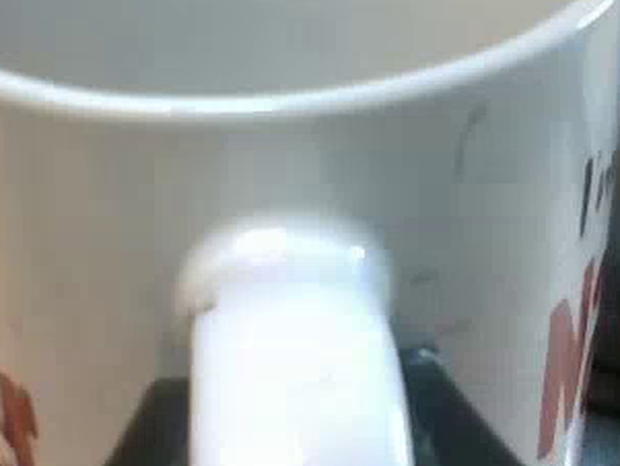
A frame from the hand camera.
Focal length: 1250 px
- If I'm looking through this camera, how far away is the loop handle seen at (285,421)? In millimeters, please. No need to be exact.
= 93
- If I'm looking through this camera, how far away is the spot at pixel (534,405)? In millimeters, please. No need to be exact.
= 152
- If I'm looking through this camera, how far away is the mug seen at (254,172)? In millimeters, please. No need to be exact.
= 111
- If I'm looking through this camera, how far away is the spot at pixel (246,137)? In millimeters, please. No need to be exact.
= 109
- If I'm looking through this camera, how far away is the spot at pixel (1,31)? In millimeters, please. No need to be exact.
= 157
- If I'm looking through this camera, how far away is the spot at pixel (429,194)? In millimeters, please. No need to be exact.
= 119
